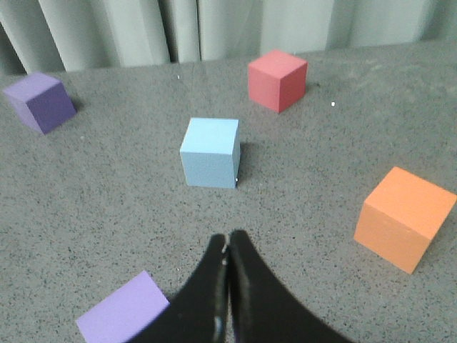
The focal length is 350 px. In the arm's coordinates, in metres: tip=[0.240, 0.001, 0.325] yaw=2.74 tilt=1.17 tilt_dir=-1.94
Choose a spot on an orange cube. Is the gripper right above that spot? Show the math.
Orange cube: pixel (403, 214)
Spot straight below the gripper: below the picture
Gap right in the picture ~ 0.134 m
Gap up in the picture ~ 0.129 m
Picture right, in the arm's axes = (cos(yaw), sin(yaw)) = (cos(2.74), sin(2.74)) = (-0.920, 0.391)
Picture up, in the arm's axes = (-sin(yaw), cos(yaw)) = (-0.391, -0.920)
Move = gap right * picture right + gap up * picture up = 0.134 * (-0.920, 0.391) + 0.129 * (-0.391, -0.920) = (-0.174, -0.066) m
Target = tip + move = (0.240, 0.001) + (-0.174, -0.066) = (0.066, -0.065) m
Distance to move = sqrt((-0.174)**2 + (-0.066)**2) = 0.186 m
Lined up (within 0.02 m)? 0.186 >= 0.02, so no
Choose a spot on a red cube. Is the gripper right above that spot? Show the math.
Red cube: pixel (276, 75)
Spot straight below the gripper: below the picture
Gap right in the picture ~ 0.051 m
Gap up in the picture ~ 0.371 m
Picture right, in the arm's axes = (cos(yaw), sin(yaw)) = (cos(2.74), sin(2.74)) = (-0.920, 0.391)
Picture up, in the arm's axes = (-sin(yaw), cos(yaw)) = (-0.391, -0.920)
Move = gap right * picture right + gap up * picture up = 0.051 * (-0.920, 0.391) + 0.371 * (-0.391, -0.920) = (-0.192, -0.321) m
Target = tip + move = (0.240, 0.001) + (-0.192, -0.321) = (0.048, -0.320) m
Distance to move = sqrt((-0.192)**2 + (-0.321)**2) = 0.374 m
Lined up (within 0.02 m)? 0.374 >= 0.02, so no
